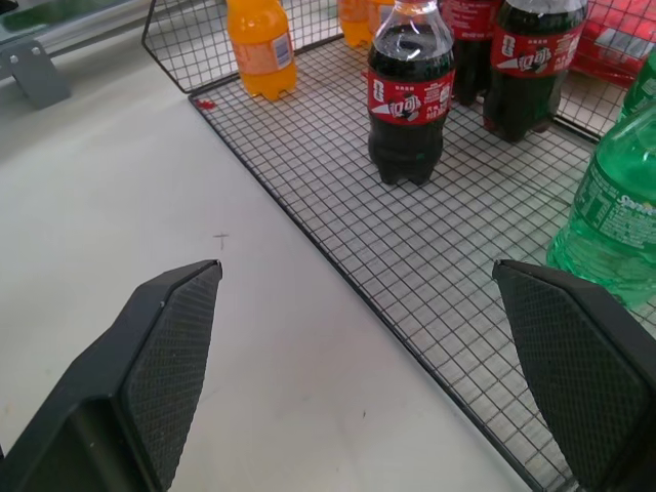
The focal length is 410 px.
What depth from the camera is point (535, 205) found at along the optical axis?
0.319 m

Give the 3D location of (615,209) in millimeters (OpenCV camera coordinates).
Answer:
(144, -17, 199)

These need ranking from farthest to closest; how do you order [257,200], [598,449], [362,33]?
[362,33] > [257,200] > [598,449]

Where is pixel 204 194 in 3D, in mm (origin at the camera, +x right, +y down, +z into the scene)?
(-106, -45, 360)

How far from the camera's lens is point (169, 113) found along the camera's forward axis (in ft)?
1.466

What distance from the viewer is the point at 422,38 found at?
0.258m

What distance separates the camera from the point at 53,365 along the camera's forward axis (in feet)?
0.869

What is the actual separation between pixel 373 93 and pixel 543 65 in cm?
13.1

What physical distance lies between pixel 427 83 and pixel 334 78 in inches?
8.77

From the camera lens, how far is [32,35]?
1.455 ft

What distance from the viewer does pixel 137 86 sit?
1.613ft

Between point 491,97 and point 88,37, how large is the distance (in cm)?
45.8

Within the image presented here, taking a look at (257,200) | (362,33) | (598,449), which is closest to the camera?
(598,449)

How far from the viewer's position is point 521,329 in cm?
8.8

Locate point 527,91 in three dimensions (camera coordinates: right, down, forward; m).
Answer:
(0.161, -0.122, 0.320)

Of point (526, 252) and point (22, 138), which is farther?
point (22, 138)

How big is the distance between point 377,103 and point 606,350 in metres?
0.255

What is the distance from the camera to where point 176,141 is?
41.2cm

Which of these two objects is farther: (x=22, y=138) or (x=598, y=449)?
(x=22, y=138)

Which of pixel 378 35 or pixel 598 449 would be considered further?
pixel 378 35

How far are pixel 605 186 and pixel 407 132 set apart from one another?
0.134 metres

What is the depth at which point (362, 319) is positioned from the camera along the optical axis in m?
0.271

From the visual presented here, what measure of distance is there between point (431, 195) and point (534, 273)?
0.852ft
